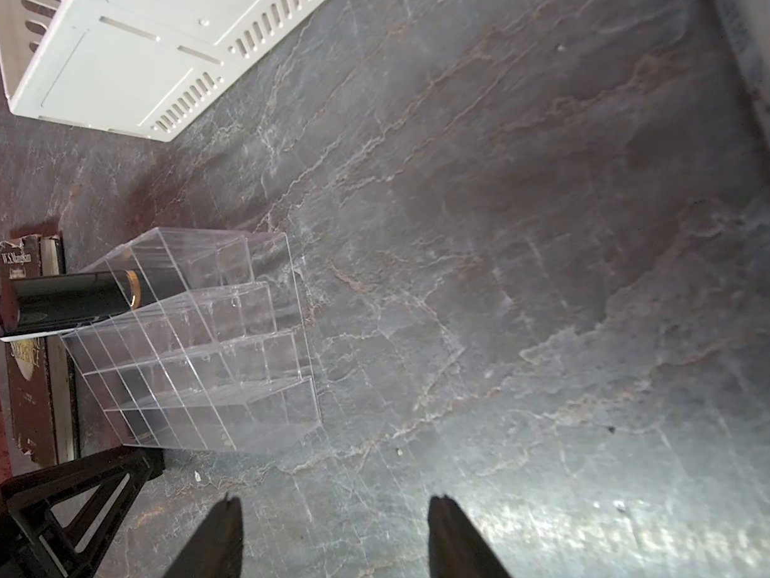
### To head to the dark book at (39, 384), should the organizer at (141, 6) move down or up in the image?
Down

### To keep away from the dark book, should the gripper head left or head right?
Right

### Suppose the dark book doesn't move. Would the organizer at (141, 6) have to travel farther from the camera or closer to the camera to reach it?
Farther

